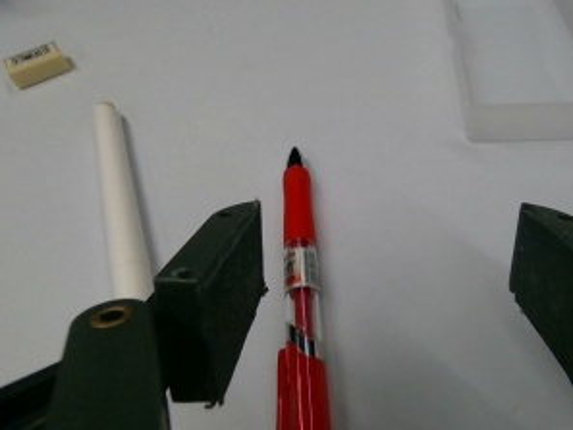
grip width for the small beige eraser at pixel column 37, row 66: 2.3 centimetres
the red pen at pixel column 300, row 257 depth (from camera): 14.4 centimetres
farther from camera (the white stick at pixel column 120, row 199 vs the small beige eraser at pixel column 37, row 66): the small beige eraser
